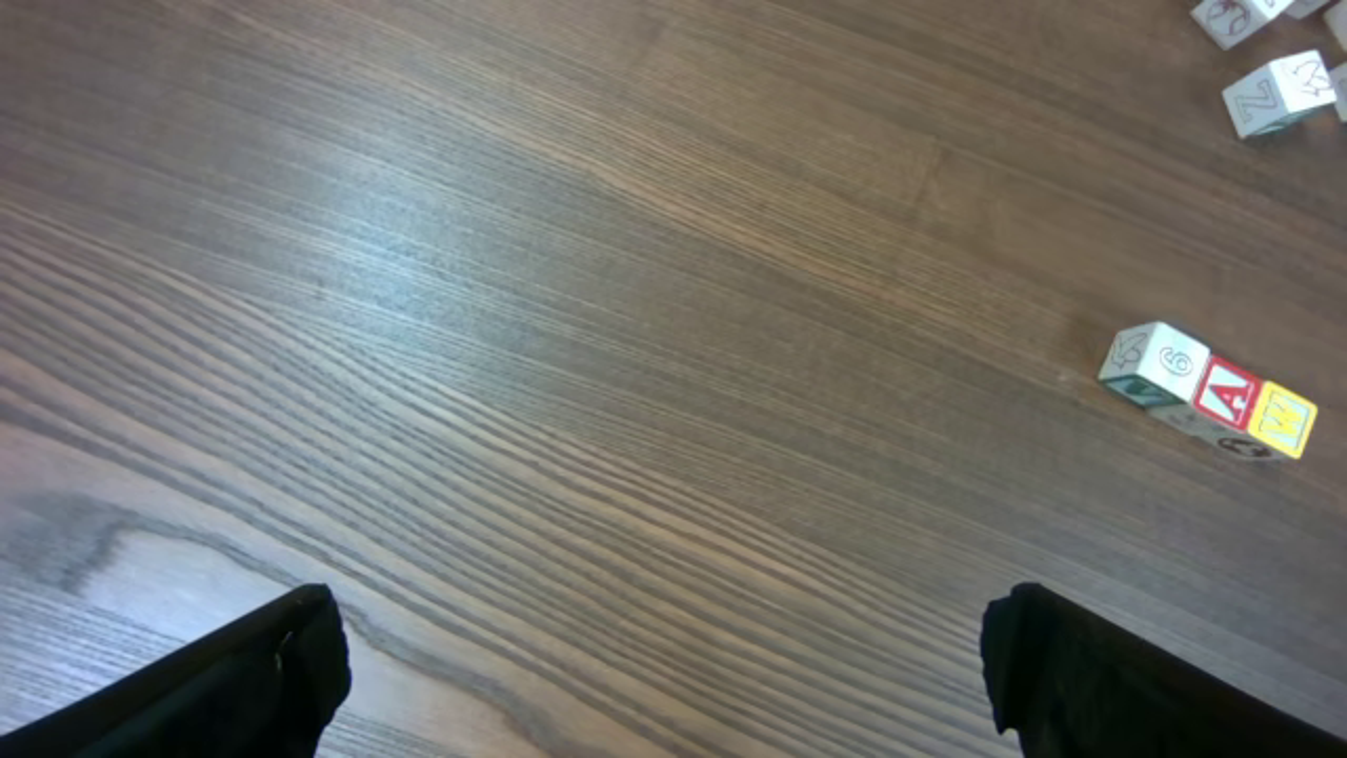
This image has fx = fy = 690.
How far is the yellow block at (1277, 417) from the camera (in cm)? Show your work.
Actual size ≈ 2.9 cm
Edges: (1256, 406), (1308, 433)
Size in the image = √((1308 - 1256)² + (433 - 406)²) = 59 px
Distance from the camera = focal length · actual size / size in the image = 690 · 2.9 / 59 = 33.9 cm
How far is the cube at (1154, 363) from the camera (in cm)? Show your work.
Actual size ≈ 4.1 cm
Edges: (1135, 403), (1173, 328)
Size in the image = √((1173 - 1135)² + (403 - 328)²) = 84 px
Distance from the camera = focal length · actual size / size in the image = 690 · 4.1 / 84 = 33.7 cm
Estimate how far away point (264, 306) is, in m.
0.325
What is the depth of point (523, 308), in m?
0.335
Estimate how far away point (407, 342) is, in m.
0.328
